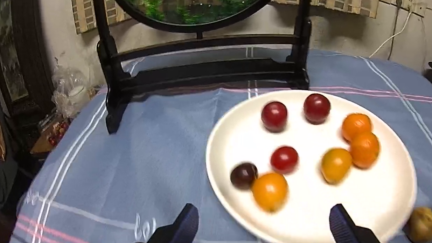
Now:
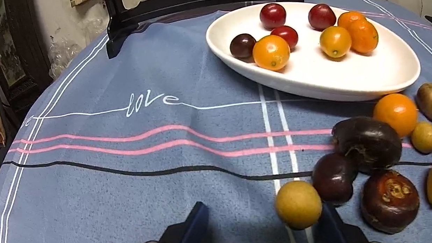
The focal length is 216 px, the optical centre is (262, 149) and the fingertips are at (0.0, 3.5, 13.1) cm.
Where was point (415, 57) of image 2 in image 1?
[412, 172]
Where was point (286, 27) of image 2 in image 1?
[287, 148]
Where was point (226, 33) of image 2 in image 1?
[227, 141]
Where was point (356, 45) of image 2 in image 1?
[356, 161]
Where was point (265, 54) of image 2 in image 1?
[264, 197]
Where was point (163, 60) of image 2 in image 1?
[165, 166]
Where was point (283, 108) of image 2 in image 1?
out of view
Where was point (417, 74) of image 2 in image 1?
[412, 197]
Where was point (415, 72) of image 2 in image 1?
[410, 194]
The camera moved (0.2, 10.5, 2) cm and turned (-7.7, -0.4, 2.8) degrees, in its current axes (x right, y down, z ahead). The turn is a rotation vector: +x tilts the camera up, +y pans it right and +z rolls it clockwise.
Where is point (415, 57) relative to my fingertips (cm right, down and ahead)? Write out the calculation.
In image 1: (412, 172)
Lens distortion: too large to triangulate
Estimated depth ≈ 19.2 cm
Right of the camera ≈ 18.2 cm
Down from the camera ≈ -11.0 cm
From the fingertips = (right, down, depth) - fingertips = (18.2, -11.0, 19.2) - (0.0, 3.5, 13.1) = (18.2, -14.5, 6.1) cm
Between the fingers? no
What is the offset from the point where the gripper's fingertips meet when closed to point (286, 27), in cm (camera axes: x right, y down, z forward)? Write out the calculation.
In image 1: (287, 148)
Lens distortion: too large to triangulate
Estimated depth ≈ 21.5 cm
Right of the camera ≈ 2.7 cm
Down from the camera ≈ -13.8 cm
From the fingertips = (right, down, depth) - fingertips = (2.7, -13.8, 21.5) - (0.0, 3.5, 13.1) = (2.7, -17.3, 8.4) cm
Between the fingers? no
